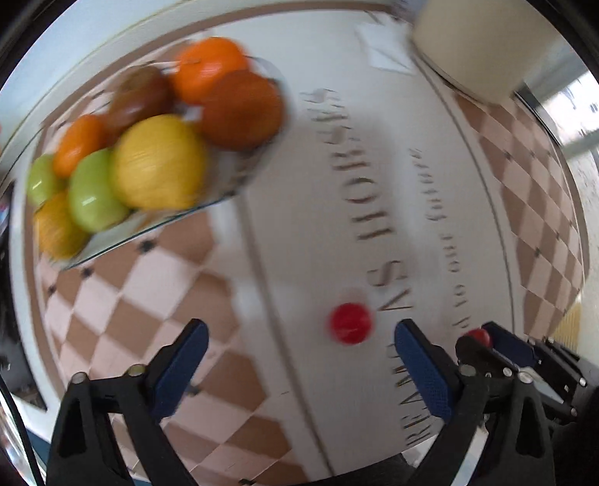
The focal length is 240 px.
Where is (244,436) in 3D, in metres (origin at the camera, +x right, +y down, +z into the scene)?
(-0.047, 0.161, 0.144)

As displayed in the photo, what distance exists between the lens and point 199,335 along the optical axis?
95mm

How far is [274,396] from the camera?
0.151 metres

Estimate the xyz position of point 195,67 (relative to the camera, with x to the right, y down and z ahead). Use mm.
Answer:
(-74, -127, 122)

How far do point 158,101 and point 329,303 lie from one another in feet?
0.625

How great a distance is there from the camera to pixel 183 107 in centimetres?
15.2

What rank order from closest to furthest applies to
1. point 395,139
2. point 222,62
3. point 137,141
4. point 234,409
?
point 137,141
point 222,62
point 234,409
point 395,139

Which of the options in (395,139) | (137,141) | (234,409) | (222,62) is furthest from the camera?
(395,139)

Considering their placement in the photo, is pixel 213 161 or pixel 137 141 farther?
pixel 213 161

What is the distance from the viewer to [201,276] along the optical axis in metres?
0.160

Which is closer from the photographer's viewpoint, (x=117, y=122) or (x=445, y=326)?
(x=117, y=122)

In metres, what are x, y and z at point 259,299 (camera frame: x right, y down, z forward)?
(-0.028, 0.039, 0.160)

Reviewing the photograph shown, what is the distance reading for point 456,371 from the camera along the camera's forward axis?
0.202 feet

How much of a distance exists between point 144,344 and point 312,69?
292 millimetres

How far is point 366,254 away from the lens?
0.544ft

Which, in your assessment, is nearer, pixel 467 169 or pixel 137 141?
pixel 137 141

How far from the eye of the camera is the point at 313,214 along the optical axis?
0.168m

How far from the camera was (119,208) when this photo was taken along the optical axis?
5.10 inches

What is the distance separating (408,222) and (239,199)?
129 mm

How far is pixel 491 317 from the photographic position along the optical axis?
0.534 feet

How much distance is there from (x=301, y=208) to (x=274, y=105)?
0.244 feet

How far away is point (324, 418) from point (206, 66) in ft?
0.915

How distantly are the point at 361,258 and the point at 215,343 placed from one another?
0.124m
